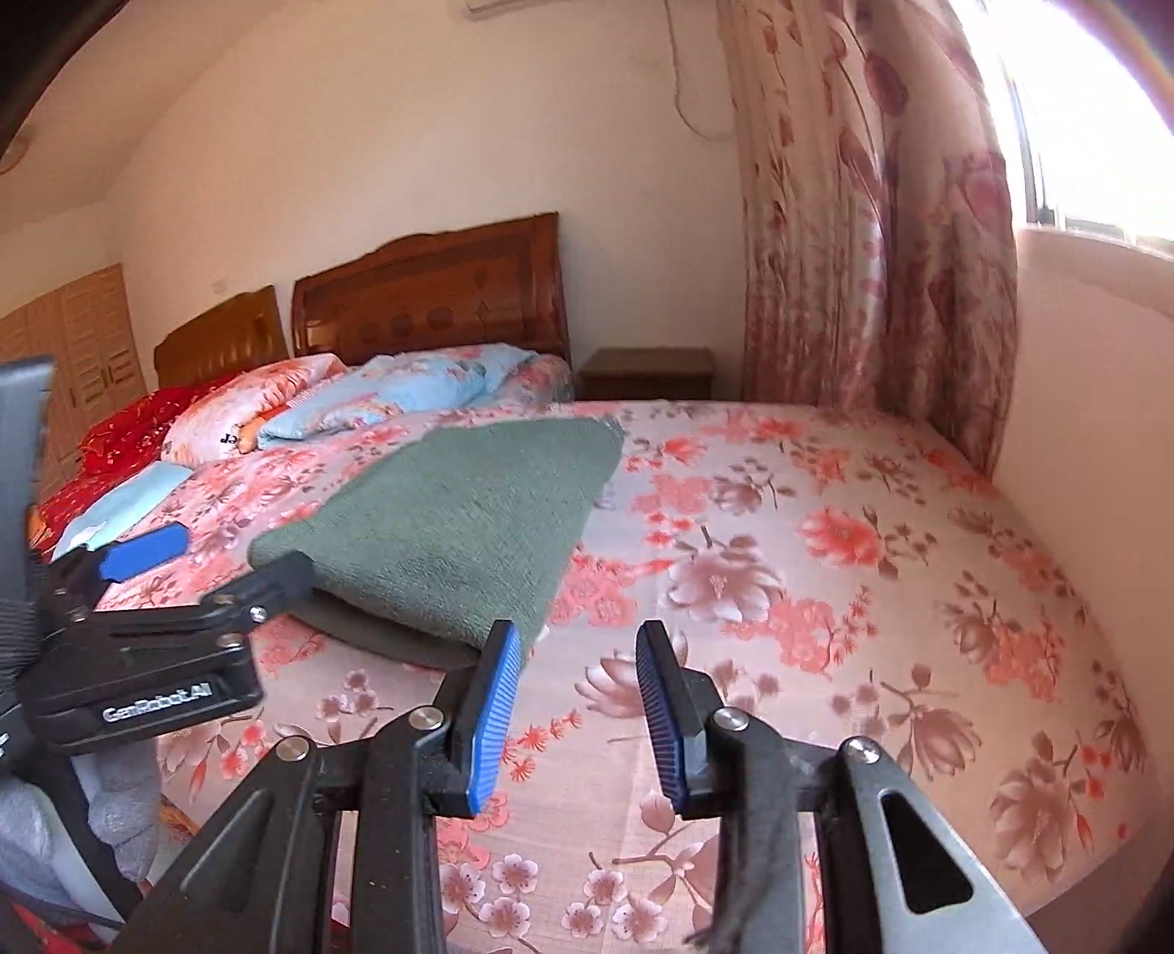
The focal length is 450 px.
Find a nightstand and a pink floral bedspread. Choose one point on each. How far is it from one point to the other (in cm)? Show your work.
Nightstand: pixel (613, 372), depth ≈ 152.4 cm
Pink floral bedspread: pixel (845, 577), depth ≈ 27.1 cm
Difference across the image ≈ 53.5 cm
Depth difference = 152.4 - 27.1 = 125.3 cm
Straight-line distance = √(difference across the image² + depth difference²) = √(53.5² + 125.3²) = 136.2 cm
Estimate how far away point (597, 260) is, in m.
1.617
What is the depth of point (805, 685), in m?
0.208
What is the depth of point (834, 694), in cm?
19.9
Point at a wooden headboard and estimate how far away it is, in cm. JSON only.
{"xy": [486, 282], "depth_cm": 166.1}
